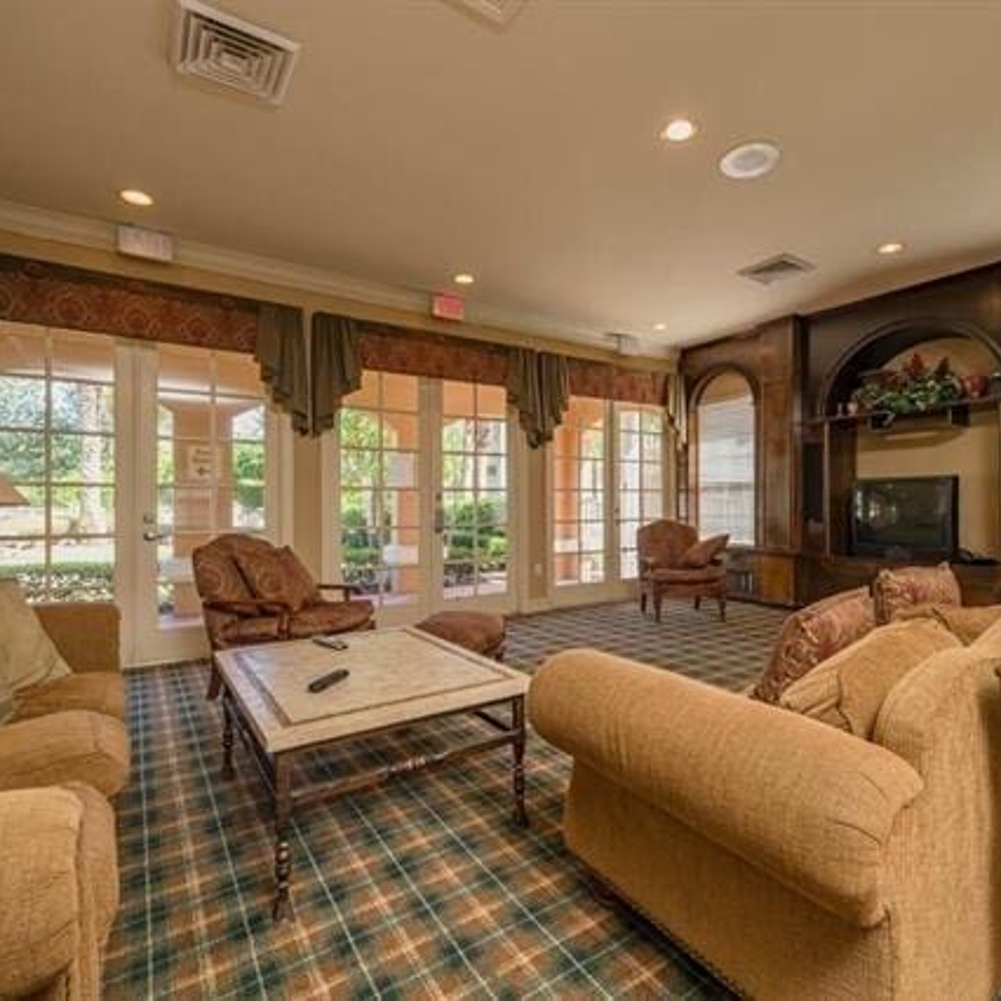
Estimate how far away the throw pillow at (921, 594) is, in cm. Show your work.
Edges: (871, 598), (957, 578)
True size ~ 25.6 cm
Size in pixels = sqrt((957 - 871)**2 + (598 - 578)**2) = 88 px
Focal length ~ 610 px
Depth = focal length * true size / size in pixels = 610 * 25.6 / 88 = 177.5 cm
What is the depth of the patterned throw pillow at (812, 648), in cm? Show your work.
Edges: (749, 694), (874, 599)
True size ~ 36.6 cm
Size in pixels = sqrt((874 - 749)**2 + (694 - 599)**2) = 157 px
Depth = focal length * true size / size in pixels = 610 * 36.6 / 157 = 142.2 cm
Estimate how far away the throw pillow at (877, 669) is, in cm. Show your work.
Edges: (778, 705), (960, 638)
True size ~ 38.3 cm
Size in pixels = sqrt((960 - 778)**2 + (705 - 638)**2) = 194 px
Depth = focal length * true size / size in pixels = 610 * 38.3 / 194 = 120.4 cm
